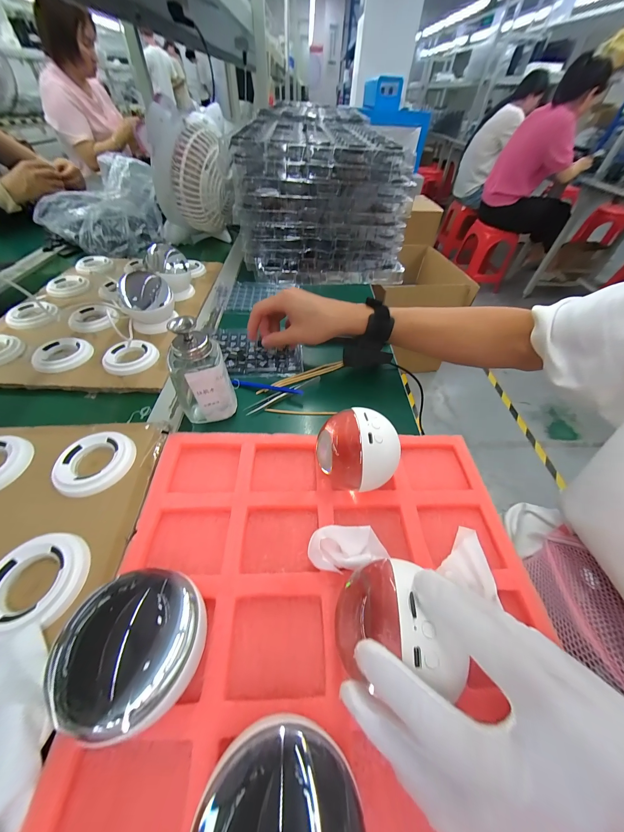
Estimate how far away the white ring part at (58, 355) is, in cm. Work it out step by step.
Opposite edges: (32, 366), (91, 345)
Real size across the line of sight: about 9.2 cm
Size in pixels = sqrt((91 - 32)^2 + (366 - 345)^2) = 63 px
Focal length: about 270 px
Distance = focal length * real size / size in pixels = 270 * 9.2 / 63 = 39.4 cm
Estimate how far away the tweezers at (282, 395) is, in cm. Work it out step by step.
Opposite edges: (248, 407), (320, 378)
Real size across the line of sight: about 10.7 cm
Size in pixels = sqrt((320 - 248)^2 + (407 - 378)^2) = 78 px
Distance = focal length * real size / size in pixels = 270 * 10.7 / 78 = 37.0 cm
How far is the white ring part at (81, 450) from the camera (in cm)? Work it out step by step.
Opposite edges: (52, 484), (134, 443)
Real size across the line of sight: about 9.4 cm
Size in pixels = sqrt((134 - 52)^2 + (484 - 443)^2) = 92 px
Distance = focal length * real size / size in pixels = 270 * 9.4 / 92 = 27.6 cm
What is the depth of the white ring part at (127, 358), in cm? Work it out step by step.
Opposite edges: (102, 365), (158, 350)
Real size across the line of sight: about 8.6 cm
Size in pixels = sqrt((158 - 102)^2 + (365 - 350)^2) = 58 px
Distance = focal length * real size / size in pixels = 270 * 8.6 / 58 = 40.0 cm
